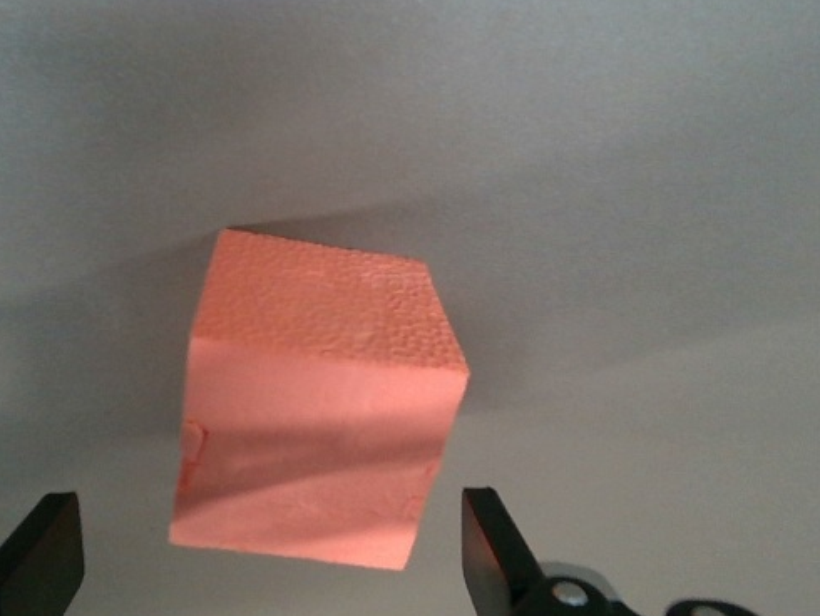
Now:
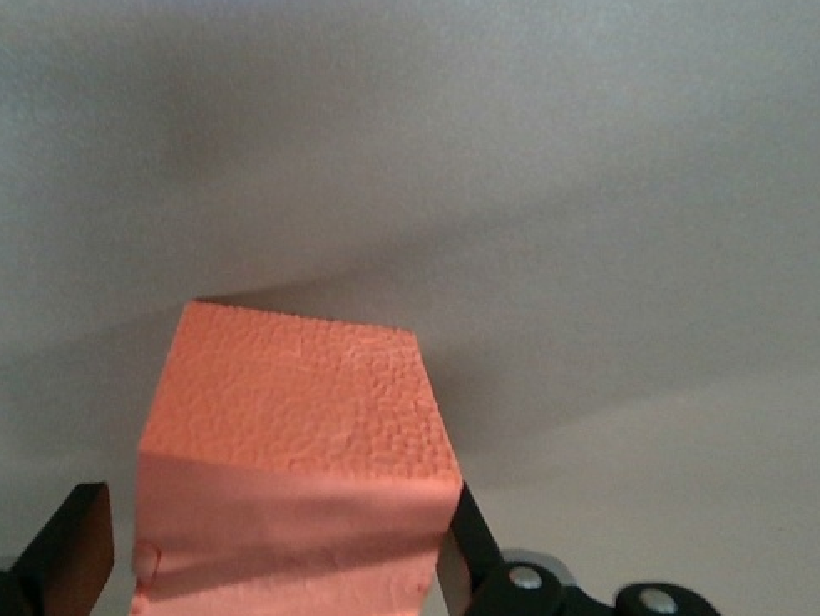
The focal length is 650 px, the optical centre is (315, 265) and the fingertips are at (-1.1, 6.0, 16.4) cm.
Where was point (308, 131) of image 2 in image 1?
[327, 89]
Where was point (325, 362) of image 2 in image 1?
[346, 281]
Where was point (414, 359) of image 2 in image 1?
[425, 282]
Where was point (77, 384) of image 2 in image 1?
[116, 305]
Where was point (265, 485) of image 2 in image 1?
[299, 369]
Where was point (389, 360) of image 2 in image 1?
[403, 282]
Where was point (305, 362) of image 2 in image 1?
[329, 280]
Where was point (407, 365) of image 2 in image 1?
[419, 286]
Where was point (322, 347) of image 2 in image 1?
[343, 269]
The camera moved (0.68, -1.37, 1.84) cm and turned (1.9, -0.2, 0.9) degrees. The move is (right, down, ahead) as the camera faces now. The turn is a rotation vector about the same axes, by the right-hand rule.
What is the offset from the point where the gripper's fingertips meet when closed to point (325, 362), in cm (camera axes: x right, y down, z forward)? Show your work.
Same point in image 1: (346, 281)
Lens distortion: small
Without the rotation = (346, 281) rotated by (-1.9, 0.2, -0.9) degrees = (349, 302)
Disparity in y = 302 - 362 = -60 px
Pixels from centre = 302 - 265 = 37 px
Depth = (focal length * move down - pixels from centre * move ahead) / disparity = (650 * (-1.37) - 37 * 1.84) / (-60) = (-890.5 - 68.08) / (-60) = -958.58 / (-60) = 16.0 cm
Right of the camera = (x - centre x) * depth / focal length = (325 - 315) * 16.0 / 650 = 0.2 cm
Down from the camera = (y - centre y) * depth / focal length = (362 - 265) * 16.0 / 650 = 2.4 cm
Offset = (right, down, depth) - fingertips = (0.2, 2.4, 16.0) - (-1.1, 6.0, 16.4) = (1.3, -3.6, -0.4) cm
Between the fingers? no
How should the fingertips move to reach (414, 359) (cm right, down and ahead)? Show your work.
Same point in image 1: (425, 282)
Lens distortion: small
Without the rotation = (425, 282) rotated by (-1.9, 0.2, -0.9) degrees = (428, 302)
Disparity in y = 302 - 359 = -57 px
Pixels from centre = 302 - 265 = 37 px
Depth = (focal length * move down - pixels from centre * move ahead) / disparity = (650 * (-1.37) - 37 * 1.84) / (-57) = (-890.5 - 68.08) / (-57) = -958.58 / (-57) = 16.8 cm
Right of the camera = (x - centre x) * depth / focal length = (414 - 315) * 16.8 / 650 = 2.6 cm
Down from the camera = (y - centre y) * depth / focal length = (359 - 265) * 16.8 / 650 = 2.4 cm
Offset = (right, down, depth) - fingertips = (2.6, 2.4, 16.8) - (-1.1, 6.0, 16.4) = (3.7, -3.6, 0.4) cm
Between the fingers? no
